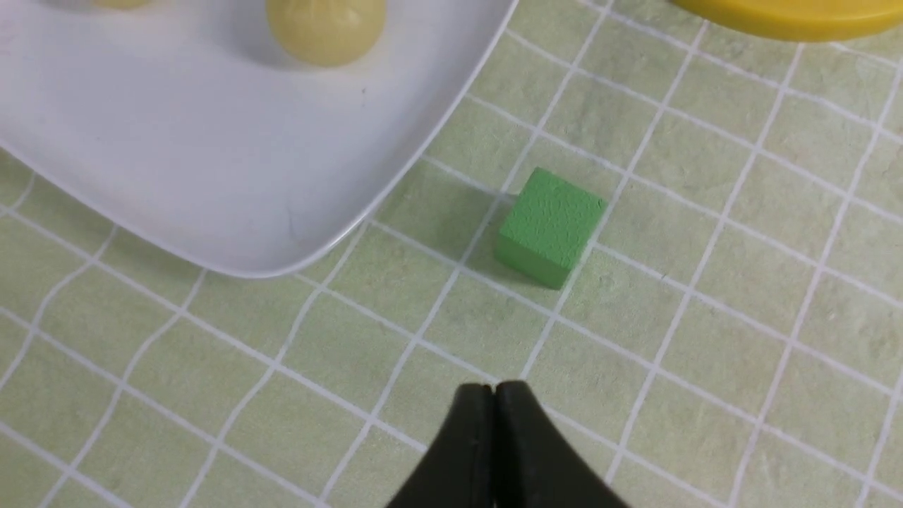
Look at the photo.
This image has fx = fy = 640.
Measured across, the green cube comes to 0.034 m.
